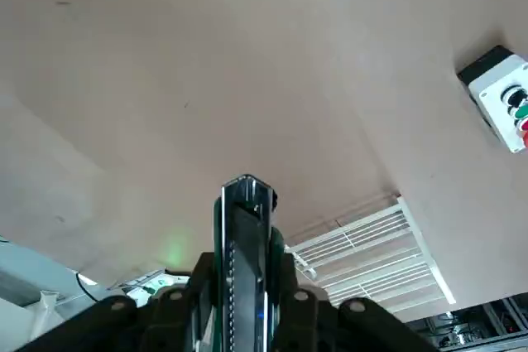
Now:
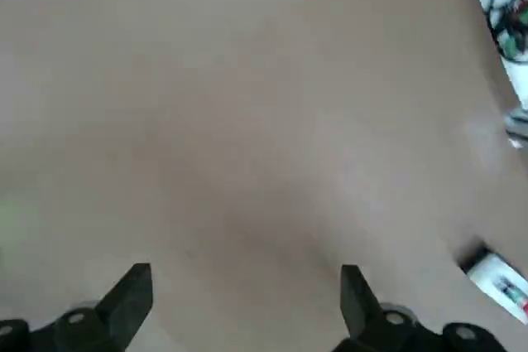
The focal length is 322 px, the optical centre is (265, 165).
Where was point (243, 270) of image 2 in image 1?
[142, 33]
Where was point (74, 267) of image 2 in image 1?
out of view
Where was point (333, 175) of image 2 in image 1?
out of view
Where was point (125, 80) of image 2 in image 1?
out of view
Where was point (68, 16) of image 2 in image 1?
out of view
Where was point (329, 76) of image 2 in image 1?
out of view
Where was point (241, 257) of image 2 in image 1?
[135, 8]
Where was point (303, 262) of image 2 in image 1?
[233, 31]
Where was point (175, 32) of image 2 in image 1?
out of view
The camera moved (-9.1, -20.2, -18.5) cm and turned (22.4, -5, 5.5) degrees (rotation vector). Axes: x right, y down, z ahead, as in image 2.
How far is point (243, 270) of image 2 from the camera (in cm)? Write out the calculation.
In image 1: (142, 33)
Lens distortion: small
With the camera's turn undone = (142, 33) rotated by (-22.4, 5, -5.5) degrees = (175, 177)
Parallax in y = 177 - 270 = -93 px
Pixels from centre = 177 - 165 = 12 px
Depth = (focal length * move down - pixels from centre * move ahead) / parallax = (322 * (-20.2) - 12 * (-18.5)) / (-93) = (-6504.4 - (-222)) / (-93) = -6282.4 / (-93) = 67.6 cm
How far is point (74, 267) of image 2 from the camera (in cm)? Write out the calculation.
In image 1: out of view, so can't triangulate
Depth: about 65.2 cm
